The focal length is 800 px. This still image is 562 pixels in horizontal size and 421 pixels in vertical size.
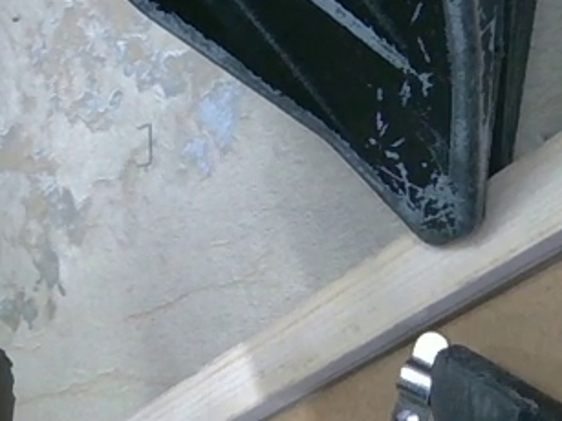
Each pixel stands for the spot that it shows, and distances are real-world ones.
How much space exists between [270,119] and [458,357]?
0.310 ft

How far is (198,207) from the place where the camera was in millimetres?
224

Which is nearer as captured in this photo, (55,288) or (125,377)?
(125,377)

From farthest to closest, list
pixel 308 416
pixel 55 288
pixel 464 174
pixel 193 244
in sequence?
pixel 55 288 > pixel 193 244 > pixel 308 416 > pixel 464 174

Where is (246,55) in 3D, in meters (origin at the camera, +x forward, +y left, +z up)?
(0.136, 0.006, 0.026)

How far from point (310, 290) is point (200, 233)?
0.140 feet

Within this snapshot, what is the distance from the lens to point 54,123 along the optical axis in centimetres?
27.9

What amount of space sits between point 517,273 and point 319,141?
2.68 inches

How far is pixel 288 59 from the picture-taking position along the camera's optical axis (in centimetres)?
13.8

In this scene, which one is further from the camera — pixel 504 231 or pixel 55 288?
pixel 55 288

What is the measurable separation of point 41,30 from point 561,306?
22.1cm

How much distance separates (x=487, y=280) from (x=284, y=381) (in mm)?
49

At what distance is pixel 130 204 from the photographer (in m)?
0.24

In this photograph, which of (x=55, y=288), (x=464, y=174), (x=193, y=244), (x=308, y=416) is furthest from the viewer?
(x=55, y=288)

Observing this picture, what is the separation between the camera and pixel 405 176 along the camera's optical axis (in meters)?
0.14

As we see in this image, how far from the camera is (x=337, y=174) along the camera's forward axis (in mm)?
194

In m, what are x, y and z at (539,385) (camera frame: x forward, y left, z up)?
(0.142, -0.046, -0.031)

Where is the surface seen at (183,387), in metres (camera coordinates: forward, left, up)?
(0.189, 0.024, -0.043)

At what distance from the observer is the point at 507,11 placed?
0.13 metres

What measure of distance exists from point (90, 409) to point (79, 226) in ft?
0.20

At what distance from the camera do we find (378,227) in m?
0.18

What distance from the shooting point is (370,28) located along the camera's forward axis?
0.399 ft

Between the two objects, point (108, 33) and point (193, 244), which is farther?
point (108, 33)
